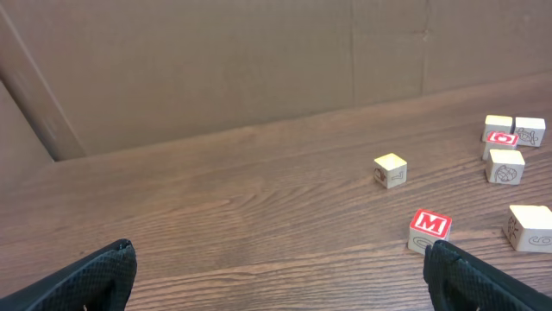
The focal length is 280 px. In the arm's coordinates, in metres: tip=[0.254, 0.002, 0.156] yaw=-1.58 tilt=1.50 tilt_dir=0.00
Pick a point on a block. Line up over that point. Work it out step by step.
Block: pixel (528, 224)
Where the gripper would land: below the picture
Offset right in the picture ≈ 0.203 m
Offset up in the picture ≈ 0.118 m
Picture right, in the arm's axes = (cos(yaw), sin(yaw)) = (cos(-1.58), sin(-1.58)) = (-0.009, -1.000)
Picture up, in the arm's axes = (-sin(yaw), cos(yaw)) = (1.000, -0.009)
Move = offset right × picture right + offset up × picture up = 0.203 × (-0.009, -1.000) + 0.118 × (1.000, -0.009) = (0.116, -0.204) m
Goal = tip + move = (0.254, 0.002) + (0.116, -0.204) = (0.370, -0.202) m
Distance to move = √(0.116² + (-0.204)²) = 0.235 m
Lined up before moving (within 0.02 m)? 0.235 ≥ 0.02, so no
